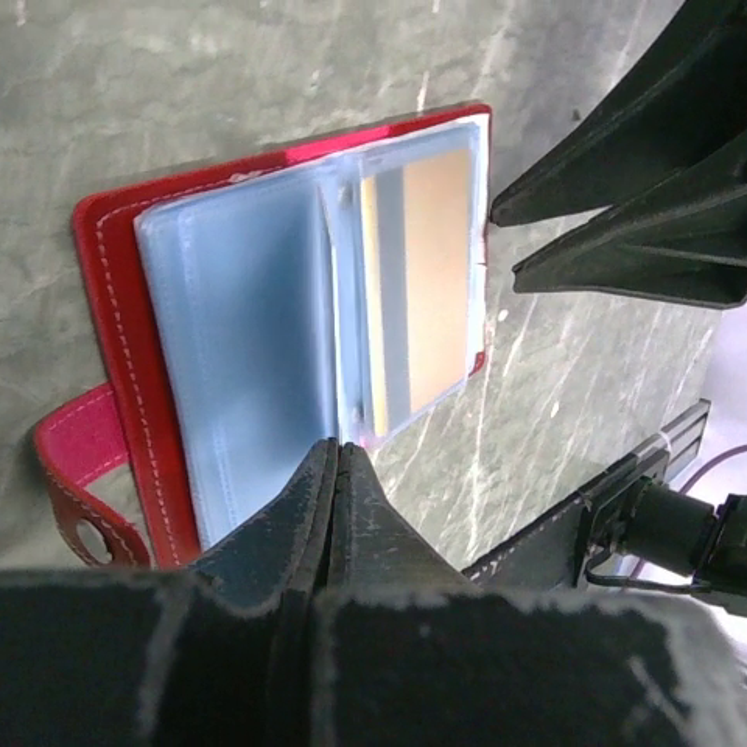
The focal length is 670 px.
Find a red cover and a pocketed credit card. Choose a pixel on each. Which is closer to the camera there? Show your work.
Red cover: pixel (112, 428), depth ~ 15.5 cm
Pocketed credit card: pixel (414, 195), depth ~ 20.4 cm
Depths: 15.5 < 20.4
Closer: red cover
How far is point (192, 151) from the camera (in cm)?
15.3
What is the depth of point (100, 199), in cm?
13.6
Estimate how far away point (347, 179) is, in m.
0.182
